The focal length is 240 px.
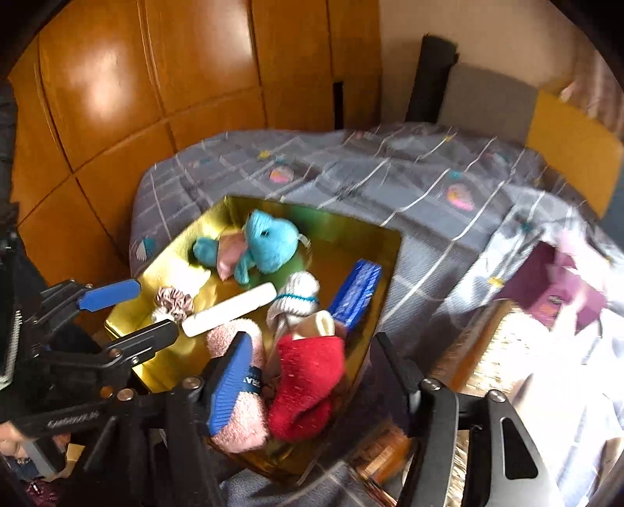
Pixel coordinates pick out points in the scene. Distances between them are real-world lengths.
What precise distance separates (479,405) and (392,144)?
0.60 m

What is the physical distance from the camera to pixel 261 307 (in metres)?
0.24

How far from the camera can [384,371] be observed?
90 mm

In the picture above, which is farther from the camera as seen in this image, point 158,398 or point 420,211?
point 420,211

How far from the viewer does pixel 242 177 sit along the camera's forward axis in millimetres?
502

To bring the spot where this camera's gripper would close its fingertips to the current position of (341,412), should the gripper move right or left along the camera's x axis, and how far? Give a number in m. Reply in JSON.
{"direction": "right", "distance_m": 0.021}

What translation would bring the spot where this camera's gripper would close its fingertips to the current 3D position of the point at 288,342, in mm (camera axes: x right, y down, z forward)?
(-18, 17, 48)

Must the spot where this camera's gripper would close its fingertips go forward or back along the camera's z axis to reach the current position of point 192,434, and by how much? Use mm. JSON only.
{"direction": "back", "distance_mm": 81}

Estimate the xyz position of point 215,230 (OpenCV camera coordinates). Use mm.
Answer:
(-154, -68, 360)

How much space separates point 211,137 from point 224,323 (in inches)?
32.84

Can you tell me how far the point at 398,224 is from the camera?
0.35 metres

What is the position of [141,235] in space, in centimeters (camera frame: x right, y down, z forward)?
(-35.4, -7.8, 40.7)

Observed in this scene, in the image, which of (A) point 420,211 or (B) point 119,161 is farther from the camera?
(B) point 119,161

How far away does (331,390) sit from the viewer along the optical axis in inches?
6.42

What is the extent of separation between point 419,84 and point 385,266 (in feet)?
3.31

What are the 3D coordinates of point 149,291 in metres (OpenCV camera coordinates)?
(-0.220, 0.025, 0.273)

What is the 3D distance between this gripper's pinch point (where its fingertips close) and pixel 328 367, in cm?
4.9

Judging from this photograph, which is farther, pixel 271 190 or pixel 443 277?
pixel 271 190

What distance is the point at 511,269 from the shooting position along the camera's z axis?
0.910 ft

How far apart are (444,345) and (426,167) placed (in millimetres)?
360

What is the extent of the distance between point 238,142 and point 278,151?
8.70 inches

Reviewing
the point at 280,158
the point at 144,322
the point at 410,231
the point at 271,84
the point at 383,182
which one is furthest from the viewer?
the point at 271,84

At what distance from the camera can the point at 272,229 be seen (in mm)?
281

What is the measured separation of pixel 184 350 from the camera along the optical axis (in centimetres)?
24.2

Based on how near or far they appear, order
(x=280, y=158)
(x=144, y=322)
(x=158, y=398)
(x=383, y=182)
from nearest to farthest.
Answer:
(x=158, y=398) < (x=144, y=322) < (x=383, y=182) < (x=280, y=158)

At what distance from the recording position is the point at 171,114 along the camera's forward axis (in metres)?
0.59

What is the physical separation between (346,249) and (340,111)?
105.2 cm
